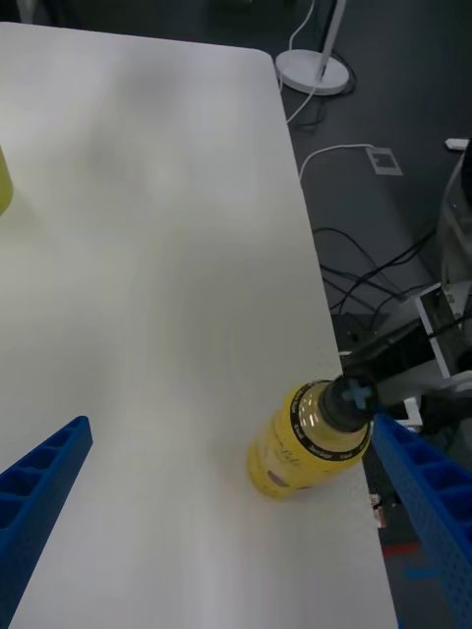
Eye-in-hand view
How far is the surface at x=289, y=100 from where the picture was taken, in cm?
216.7 cm

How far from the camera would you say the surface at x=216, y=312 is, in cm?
48.5 cm

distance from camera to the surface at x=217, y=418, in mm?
413 mm

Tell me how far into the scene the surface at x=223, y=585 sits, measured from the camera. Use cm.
33.4 cm

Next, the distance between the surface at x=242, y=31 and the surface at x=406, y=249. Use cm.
200.7 cm

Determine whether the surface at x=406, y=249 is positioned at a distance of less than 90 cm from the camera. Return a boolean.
false

